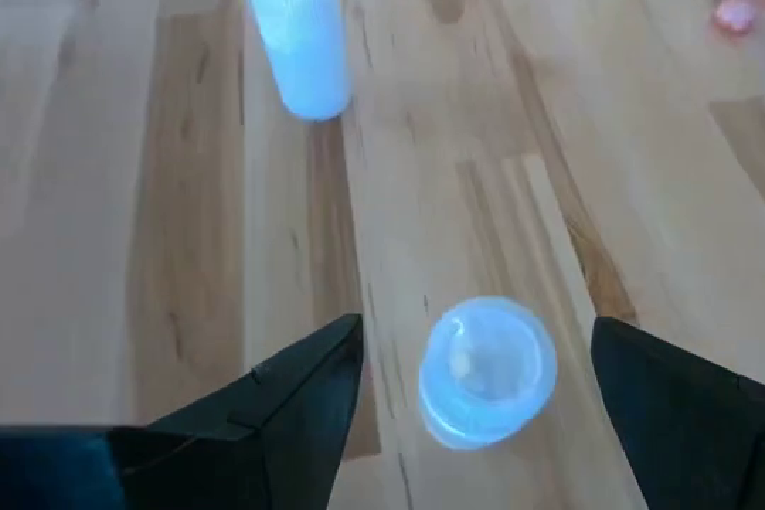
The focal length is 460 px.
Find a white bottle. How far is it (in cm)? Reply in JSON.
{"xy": [302, 23], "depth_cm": 16.9}
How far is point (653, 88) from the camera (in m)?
0.236
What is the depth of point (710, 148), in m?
0.221
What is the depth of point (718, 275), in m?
0.191
